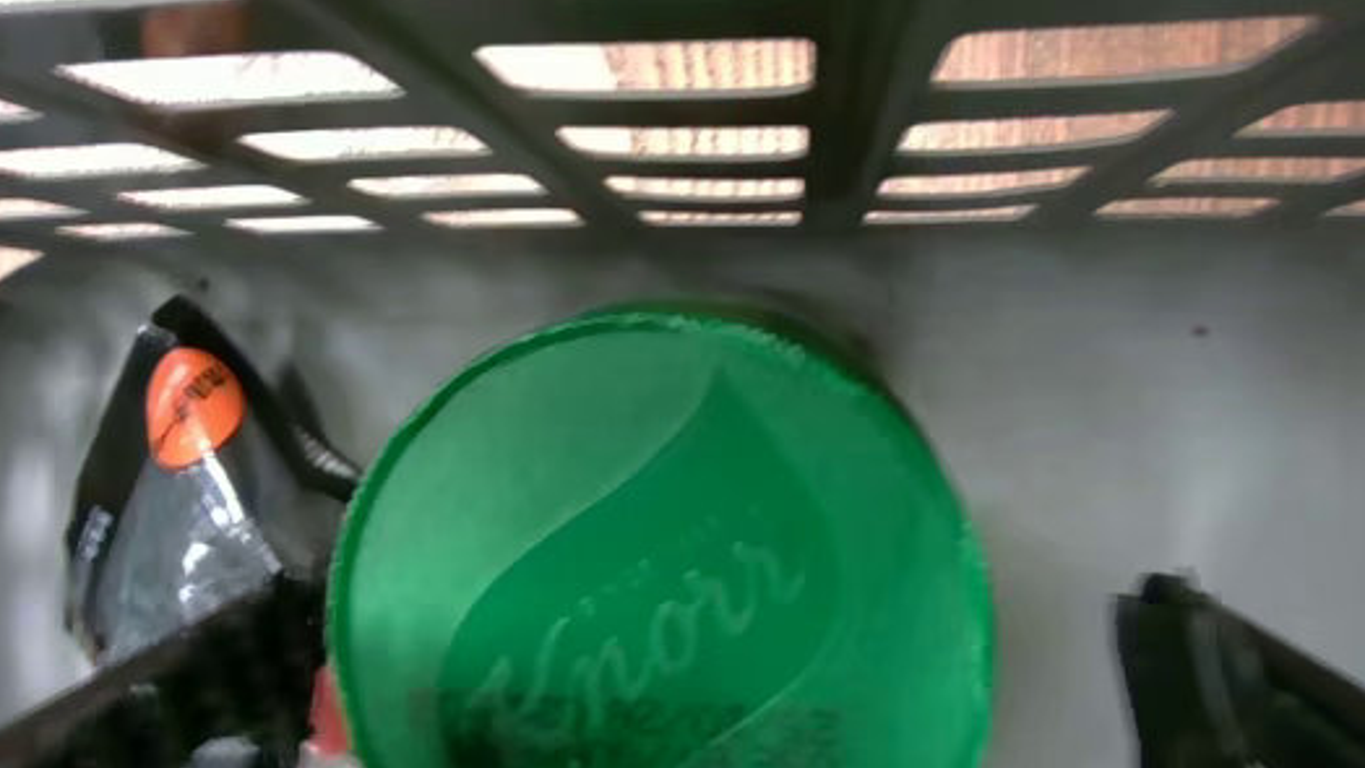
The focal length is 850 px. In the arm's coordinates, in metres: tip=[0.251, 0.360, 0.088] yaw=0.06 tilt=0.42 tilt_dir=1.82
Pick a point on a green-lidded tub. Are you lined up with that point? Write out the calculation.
Green-lidded tub: at (668, 558)
Where the gripper would land: (715, 623)
Offset right in the image ≈ -0.005 m
Offset up in the image ≈ 0.009 m
Image right, in the arm's axes = (cos(yaw), sin(yaw)) = (cos(0.06), sin(0.06)) = (0.998, 0.060)
Image up, in the arm's axes = (-sin(yaw), cos(yaw)) = (-0.060, 0.998)
Move = offset right · image right + offset up · image up = -0.005 · (0.998, 0.060) + 0.009 · (-0.060, 0.998) = (-0.006, 0.009) m
Target = tip + move = (0.251, 0.360) + (-0.006, 0.009) = (0.245, 0.369) m
Distance to move = √((-0.006)² + 0.009²) = 0.011 m
Lined up (within 0.02 m)? 0.011 < 0.02, so yes
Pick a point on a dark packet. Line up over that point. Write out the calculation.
Dark packet: at (175, 506)
Where the gripper would land: (715, 623)
Offset right in the image ≈ -0.103 m
Offset up in the image ≈ -0.003 m
Image right, in the arm's axes = (cos(yaw), sin(yaw)) = (cos(0.06), sin(0.06)) = (0.998, 0.060)
Image up, in the arm's axes = (-sin(yaw), cos(yaw)) = (-0.060, 0.998)
Move = offset right · image right + offset up · image up = -0.103 · (0.998, 0.060) + (-0.003) · (-0.060, 0.998) = (-0.103, -0.009) m
Target = tip + move = (0.251, 0.360) + (-0.103, -0.009) = (0.148, 0.351) m
Distance to move = √((-0.103)² + (-0.009)²) = 0.103 m
Lined up before moving (within 0.02 m)? 0.103 ≥ 0.02, so no
